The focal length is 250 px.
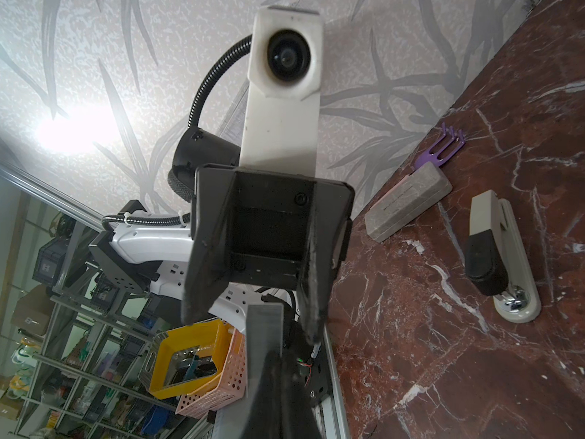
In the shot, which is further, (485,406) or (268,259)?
(485,406)

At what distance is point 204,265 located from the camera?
87mm

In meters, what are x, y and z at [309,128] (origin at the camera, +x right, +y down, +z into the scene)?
(0.009, -0.047, 0.137)

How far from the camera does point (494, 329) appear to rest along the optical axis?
286 millimetres

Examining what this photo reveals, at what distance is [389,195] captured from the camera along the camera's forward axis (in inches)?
20.27

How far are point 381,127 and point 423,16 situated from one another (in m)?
0.22

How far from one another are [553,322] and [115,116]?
866 mm

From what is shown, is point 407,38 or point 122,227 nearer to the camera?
point 122,227

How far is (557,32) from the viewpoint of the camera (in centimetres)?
42.9

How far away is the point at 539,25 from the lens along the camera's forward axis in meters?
0.47

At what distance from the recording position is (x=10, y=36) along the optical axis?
0.54m

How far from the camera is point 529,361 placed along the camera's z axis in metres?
0.25

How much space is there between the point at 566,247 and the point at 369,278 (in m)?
0.27

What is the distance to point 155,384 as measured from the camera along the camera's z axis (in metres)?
0.74

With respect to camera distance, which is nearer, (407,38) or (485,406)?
(485,406)

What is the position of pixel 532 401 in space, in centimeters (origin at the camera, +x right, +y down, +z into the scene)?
(21.4, 15.3, 23.5)

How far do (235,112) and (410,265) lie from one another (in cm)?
50.7
